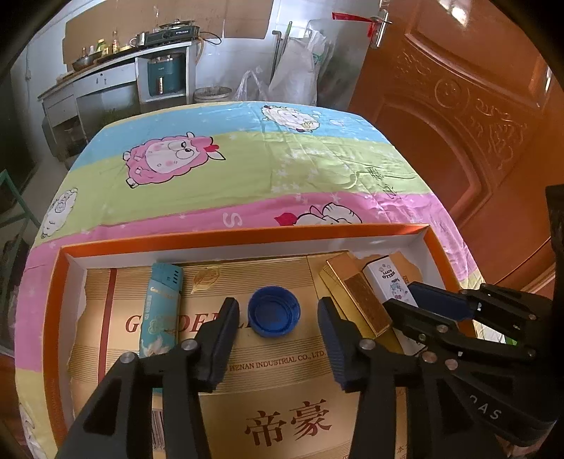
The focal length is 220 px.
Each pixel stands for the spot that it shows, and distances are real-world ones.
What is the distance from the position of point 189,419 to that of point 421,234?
0.20m

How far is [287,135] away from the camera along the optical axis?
0.26 meters

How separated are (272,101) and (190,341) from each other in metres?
1.34

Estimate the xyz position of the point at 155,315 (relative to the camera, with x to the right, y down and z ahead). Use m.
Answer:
(-0.071, 0.039, 0.105)

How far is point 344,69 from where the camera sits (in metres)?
0.94

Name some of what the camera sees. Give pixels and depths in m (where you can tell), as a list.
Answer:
- carved wooden door (458, 124)
- cartoon sheep cloth (247, 159): 0.218 m
- gold lighter (360, 297): 0.125 m
- stove (171, 36)
- teal lighter (162, 304): 0.110 m
- shallow orange-rimmed box (247, 235): 0.129 m

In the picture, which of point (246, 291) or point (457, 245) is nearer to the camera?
point (246, 291)

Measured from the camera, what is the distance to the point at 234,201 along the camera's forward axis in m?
0.18

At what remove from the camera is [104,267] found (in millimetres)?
121

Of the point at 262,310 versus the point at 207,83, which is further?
the point at 207,83

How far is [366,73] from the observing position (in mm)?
576

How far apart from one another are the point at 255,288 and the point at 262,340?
3.4 cm

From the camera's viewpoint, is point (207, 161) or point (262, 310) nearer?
point (262, 310)

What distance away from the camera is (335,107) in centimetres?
111.1

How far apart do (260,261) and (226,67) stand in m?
1.79

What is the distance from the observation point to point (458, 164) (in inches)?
14.77

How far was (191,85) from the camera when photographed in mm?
1077

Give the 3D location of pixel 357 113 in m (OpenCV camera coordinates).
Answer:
(0.309, -0.530, 0.706)
